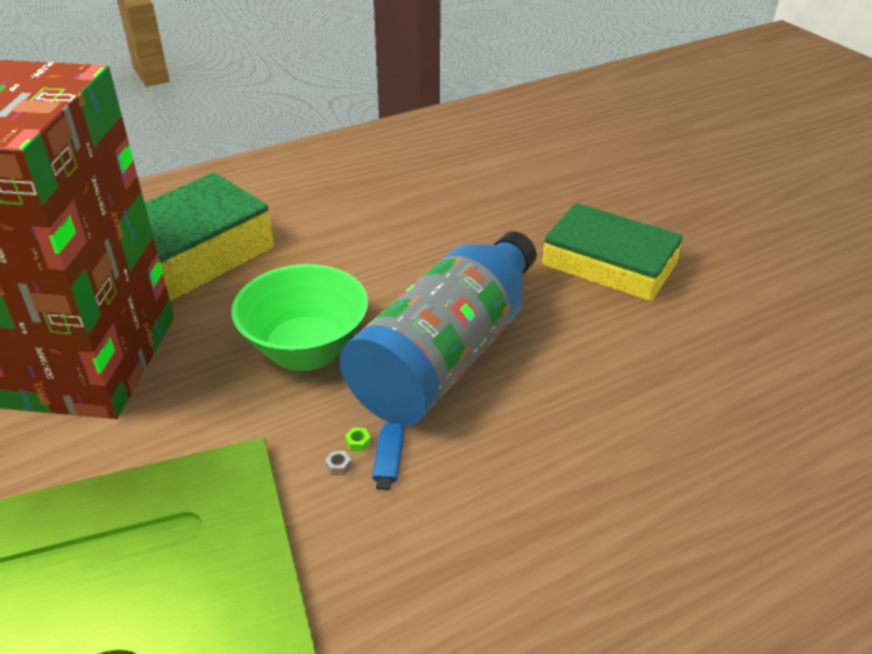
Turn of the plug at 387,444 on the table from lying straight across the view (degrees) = 85
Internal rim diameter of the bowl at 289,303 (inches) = 3.2
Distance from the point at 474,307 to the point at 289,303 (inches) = 5.6
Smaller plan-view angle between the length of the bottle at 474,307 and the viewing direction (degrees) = 33
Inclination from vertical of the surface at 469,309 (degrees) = 47
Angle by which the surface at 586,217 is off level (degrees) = 0
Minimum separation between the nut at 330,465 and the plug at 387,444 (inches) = 0.5
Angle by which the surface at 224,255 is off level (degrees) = 90
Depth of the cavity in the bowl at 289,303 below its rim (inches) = 1.2
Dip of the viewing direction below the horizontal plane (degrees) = 40
